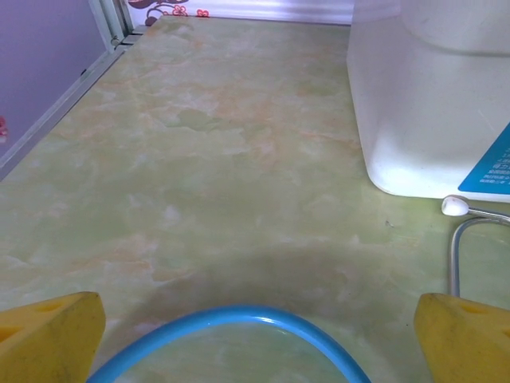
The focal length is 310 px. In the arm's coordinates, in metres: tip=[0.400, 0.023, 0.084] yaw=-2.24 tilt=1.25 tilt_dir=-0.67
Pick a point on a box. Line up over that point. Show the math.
Box: at (430, 96)
Spot straight below the gripper: (259, 355)
Gap right in the picture ≈ 0.079 m
Gap up in the picture ≈ 0.088 m
Picture right, in the arm's axes = (cos(yaw), sin(yaw)) = (cos(-2.24), sin(-2.24)) = (-0.620, -0.784)
Picture up, in the arm's axes = (-sin(yaw), cos(yaw)) = (0.784, -0.620)
Move = gap right · picture right + gap up · picture up = 0.079 · (-0.620, -0.784) + 0.088 · (0.784, -0.620) = (0.020, -0.116) m
New position = tip + move = (0.400, 0.023) + (0.020, -0.116) = (0.420, -0.093) m
Length of the move = √(0.020² + (-0.116)²) = 0.118 m
Already lined up (within 0.02 m)? 0.118 ≥ 0.02, so no
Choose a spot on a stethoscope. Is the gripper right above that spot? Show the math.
Stethoscope: at (239, 319)
Spot straight below the gripper: (259, 355)
Gap right in the picture ≈ -0.010 m
Gap up in the picture ≈ 0.014 m
Picture right, in the arm's axes = (cos(yaw), sin(yaw)) = (cos(-2.24), sin(-2.24)) = (-0.620, -0.784)
Picture up, in the arm's axes = (-sin(yaw), cos(yaw)) = (0.784, -0.620)
Move = gap right · picture right + gap up · picture up = -0.010 · (-0.620, -0.784) + 0.014 · (0.784, -0.620) = (0.017, -0.001) m
New position = tip + move = (0.400, 0.023) + (0.017, -0.001) = (0.417, 0.022) m
Length of the move = √(0.017² + (-0.001)²) = 0.017 m
Lined up (within 0.02 m)? 0.017 < 0.02, so yes
